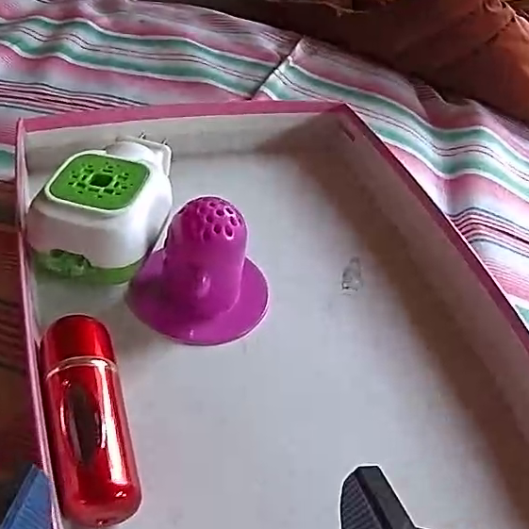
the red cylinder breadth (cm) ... 2.5
